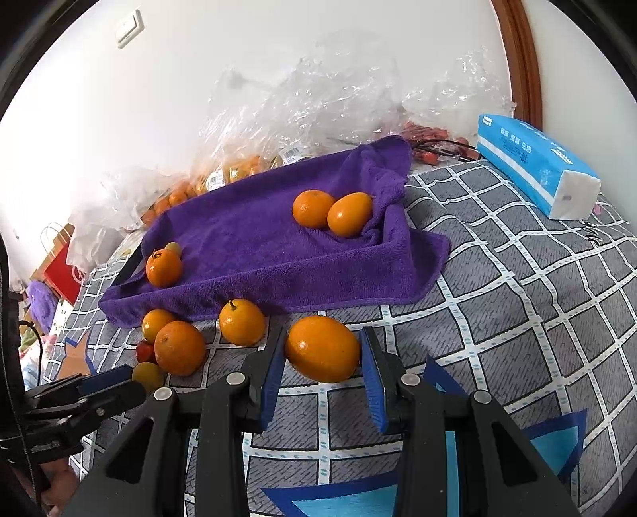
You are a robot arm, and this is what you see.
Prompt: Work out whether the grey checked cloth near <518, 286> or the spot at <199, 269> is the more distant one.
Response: When the grey checked cloth near <518, 286> and the spot at <199, 269> are compared by camera distance, the farther is the spot at <199, 269>.

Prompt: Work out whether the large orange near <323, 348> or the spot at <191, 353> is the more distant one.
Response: When the large orange near <323, 348> and the spot at <191, 353> are compared by camera distance, the farther is the spot at <191, 353>.

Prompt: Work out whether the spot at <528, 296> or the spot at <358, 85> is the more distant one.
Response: When the spot at <528, 296> and the spot at <358, 85> are compared by camera distance, the farther is the spot at <358, 85>.

